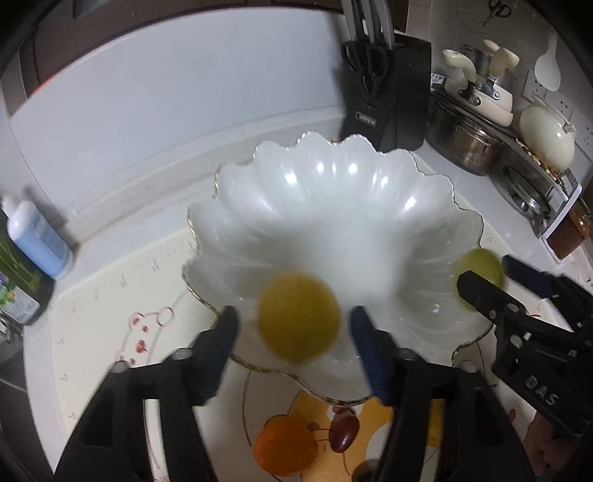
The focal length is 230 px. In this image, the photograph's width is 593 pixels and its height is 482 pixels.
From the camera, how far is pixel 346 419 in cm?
13.8

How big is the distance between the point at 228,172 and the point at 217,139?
12.5 centimetres

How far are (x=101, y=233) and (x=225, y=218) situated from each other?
0.771ft

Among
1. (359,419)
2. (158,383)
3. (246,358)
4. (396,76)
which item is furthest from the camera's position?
(396,76)

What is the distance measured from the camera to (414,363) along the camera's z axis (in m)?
0.066

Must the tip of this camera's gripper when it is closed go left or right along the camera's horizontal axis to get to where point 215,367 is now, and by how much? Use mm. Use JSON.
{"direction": "left", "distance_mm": 28}

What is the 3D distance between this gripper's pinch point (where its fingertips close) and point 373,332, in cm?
5.5

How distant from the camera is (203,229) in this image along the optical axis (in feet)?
0.606

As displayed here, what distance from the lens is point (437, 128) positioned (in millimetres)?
380

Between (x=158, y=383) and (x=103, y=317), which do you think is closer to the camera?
(x=158, y=383)

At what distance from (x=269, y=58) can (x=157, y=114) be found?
17.3 cm

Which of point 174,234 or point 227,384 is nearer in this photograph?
point 227,384

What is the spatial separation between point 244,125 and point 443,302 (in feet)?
1.146

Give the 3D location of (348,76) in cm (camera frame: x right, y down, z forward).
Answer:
(10.0, -31.7, 31.3)

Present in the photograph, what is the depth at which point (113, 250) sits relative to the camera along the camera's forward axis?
9.52 inches

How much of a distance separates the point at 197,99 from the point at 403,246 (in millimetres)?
323

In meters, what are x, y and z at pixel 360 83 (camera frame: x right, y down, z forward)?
(0.102, -0.258, 0.270)

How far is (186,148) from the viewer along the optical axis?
0.920 feet

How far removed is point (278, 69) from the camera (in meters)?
0.258

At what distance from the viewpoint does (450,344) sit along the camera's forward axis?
13.0cm

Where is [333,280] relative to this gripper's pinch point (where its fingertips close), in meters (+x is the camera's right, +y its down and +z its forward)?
(0.039, -0.008, 0.086)

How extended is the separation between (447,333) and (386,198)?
0.593ft

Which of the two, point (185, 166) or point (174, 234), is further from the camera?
point (185, 166)

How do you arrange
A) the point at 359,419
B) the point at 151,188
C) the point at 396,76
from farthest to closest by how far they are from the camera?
the point at 151,188
the point at 396,76
the point at 359,419

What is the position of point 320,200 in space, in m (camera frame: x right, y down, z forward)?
(0.032, -0.062, 0.271)

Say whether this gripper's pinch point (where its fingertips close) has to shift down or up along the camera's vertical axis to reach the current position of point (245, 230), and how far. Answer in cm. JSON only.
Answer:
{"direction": "up", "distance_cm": 5.7}

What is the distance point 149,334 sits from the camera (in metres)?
0.184
